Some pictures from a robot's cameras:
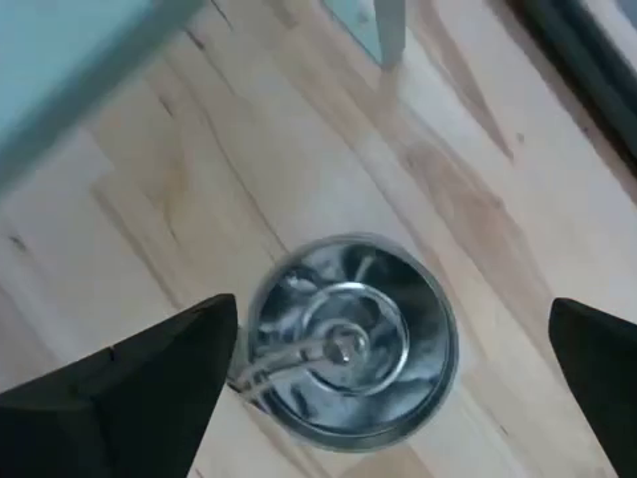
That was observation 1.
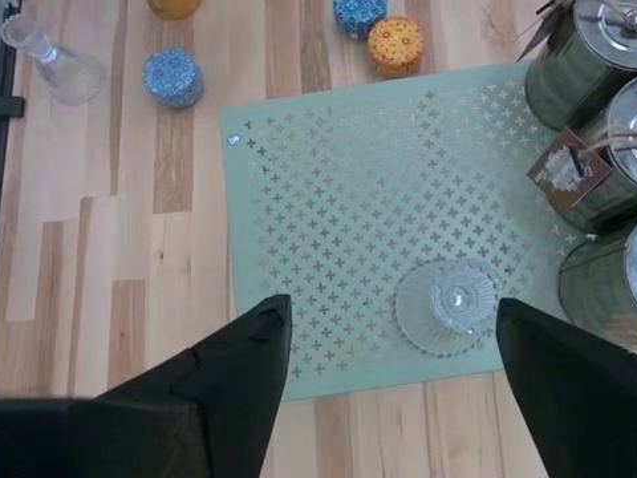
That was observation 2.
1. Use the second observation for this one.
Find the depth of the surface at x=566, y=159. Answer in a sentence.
The distance between the camera and the surface at x=566, y=159 comes out to 24.3 centimetres.
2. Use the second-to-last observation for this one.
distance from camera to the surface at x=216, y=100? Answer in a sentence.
The surface at x=216, y=100 has a depth from the camera of 25.0 centimetres.
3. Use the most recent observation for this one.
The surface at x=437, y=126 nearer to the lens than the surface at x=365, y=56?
Yes.
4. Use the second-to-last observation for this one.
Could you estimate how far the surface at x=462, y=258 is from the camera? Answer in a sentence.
The surface at x=462, y=258 sits 22.8 centimetres from the camera.
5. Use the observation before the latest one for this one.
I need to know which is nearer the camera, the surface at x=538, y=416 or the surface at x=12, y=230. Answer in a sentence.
Between the surface at x=538, y=416 and the surface at x=12, y=230, the one more in the foreground is the surface at x=538, y=416.
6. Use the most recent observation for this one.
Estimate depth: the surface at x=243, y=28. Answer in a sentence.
The picture puts the surface at x=243, y=28 at a depth of 54.9 centimetres.
